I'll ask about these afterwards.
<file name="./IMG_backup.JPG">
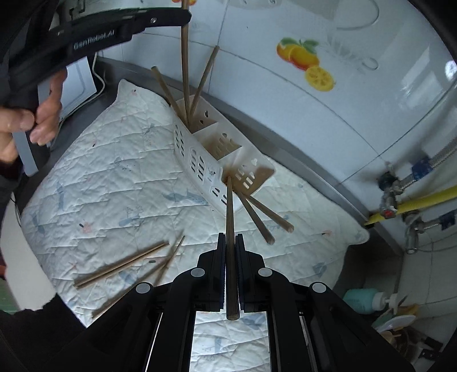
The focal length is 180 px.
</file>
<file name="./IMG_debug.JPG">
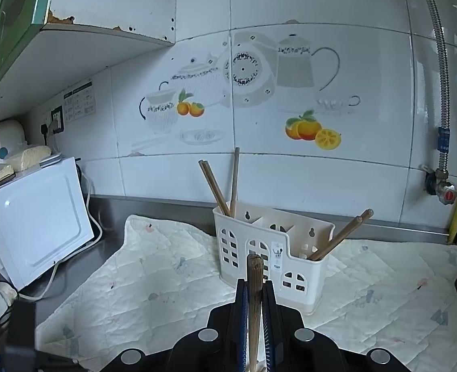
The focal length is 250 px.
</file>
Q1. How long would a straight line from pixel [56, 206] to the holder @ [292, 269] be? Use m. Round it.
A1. 0.57 meters

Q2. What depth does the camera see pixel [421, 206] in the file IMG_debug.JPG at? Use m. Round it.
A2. 0.36 meters

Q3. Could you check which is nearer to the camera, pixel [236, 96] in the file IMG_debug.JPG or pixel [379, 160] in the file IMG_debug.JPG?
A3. Pixel [379, 160] in the file IMG_debug.JPG

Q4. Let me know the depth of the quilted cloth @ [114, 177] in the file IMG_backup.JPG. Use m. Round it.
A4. 0.33 meters

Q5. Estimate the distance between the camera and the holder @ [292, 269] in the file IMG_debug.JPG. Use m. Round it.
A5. 0.34 meters

